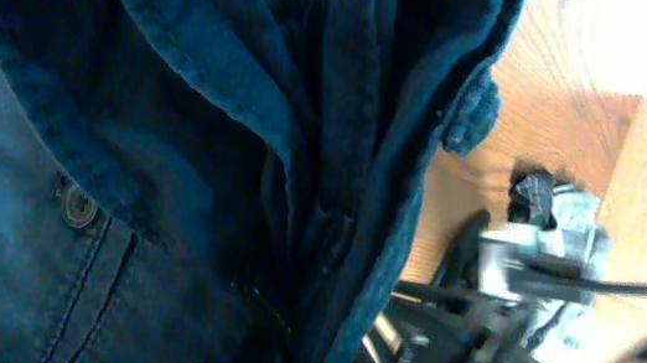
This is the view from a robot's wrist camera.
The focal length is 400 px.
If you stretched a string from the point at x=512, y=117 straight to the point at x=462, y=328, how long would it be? Approx. 0.355 m.
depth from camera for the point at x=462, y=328 Approx. 0.243 m.
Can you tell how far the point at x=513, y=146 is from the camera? Approx. 0.536 m.
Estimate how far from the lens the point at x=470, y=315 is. Approx. 0.254 m.
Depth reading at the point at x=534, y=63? Approx. 0.520 m.
